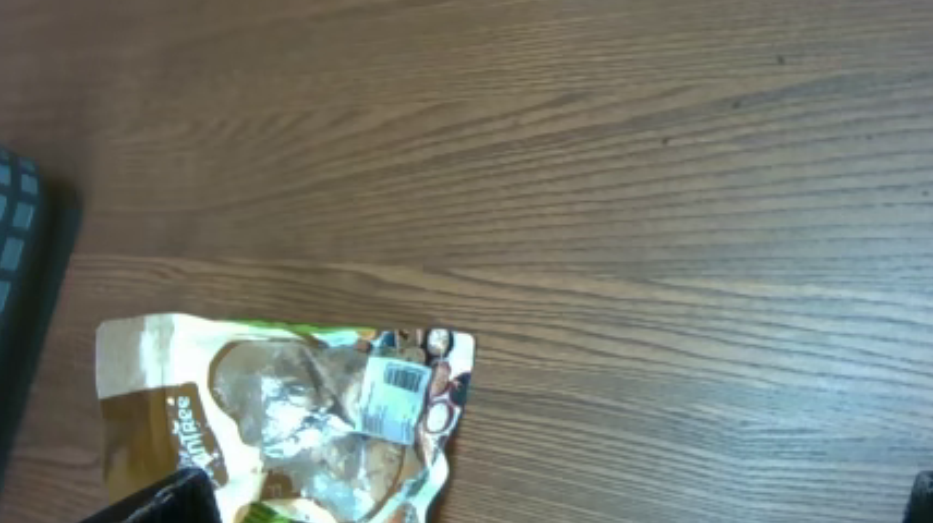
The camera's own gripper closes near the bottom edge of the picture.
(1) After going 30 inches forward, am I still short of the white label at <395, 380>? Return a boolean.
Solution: false
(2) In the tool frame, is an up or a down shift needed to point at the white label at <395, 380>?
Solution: It's down in the gripper's frame.
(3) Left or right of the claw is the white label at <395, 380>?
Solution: Confirmed: left.
